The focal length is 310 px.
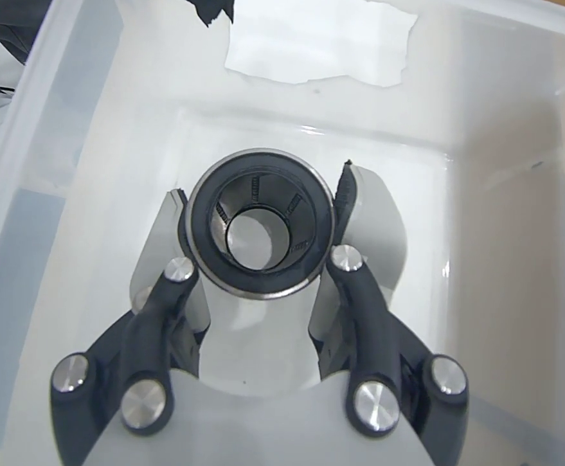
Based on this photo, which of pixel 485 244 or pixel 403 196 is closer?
pixel 485 244

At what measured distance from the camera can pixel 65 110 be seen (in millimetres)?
86

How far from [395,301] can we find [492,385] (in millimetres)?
56

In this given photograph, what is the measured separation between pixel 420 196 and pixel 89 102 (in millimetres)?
175

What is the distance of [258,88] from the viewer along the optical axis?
0.16 meters

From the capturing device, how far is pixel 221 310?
0.554ft

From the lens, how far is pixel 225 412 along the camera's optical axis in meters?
0.06

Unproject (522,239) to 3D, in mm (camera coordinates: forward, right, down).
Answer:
(137, 108, 3)

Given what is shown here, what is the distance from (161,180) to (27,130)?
3.87 inches

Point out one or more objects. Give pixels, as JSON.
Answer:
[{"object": "black-and-metal ring-shaped bearing", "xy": [258, 228]}]

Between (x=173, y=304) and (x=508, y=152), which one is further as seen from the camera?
(x=508, y=152)

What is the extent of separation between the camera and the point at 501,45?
10.4 centimetres

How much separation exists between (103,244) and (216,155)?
78mm

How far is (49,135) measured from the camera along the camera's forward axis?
0.08 metres

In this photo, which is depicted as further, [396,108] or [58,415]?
[396,108]

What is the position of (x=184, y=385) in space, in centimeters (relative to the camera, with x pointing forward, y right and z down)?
(6.5, -2.0, 3.1)

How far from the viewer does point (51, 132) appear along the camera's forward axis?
8.1 cm

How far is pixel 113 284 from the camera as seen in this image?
0.16 meters
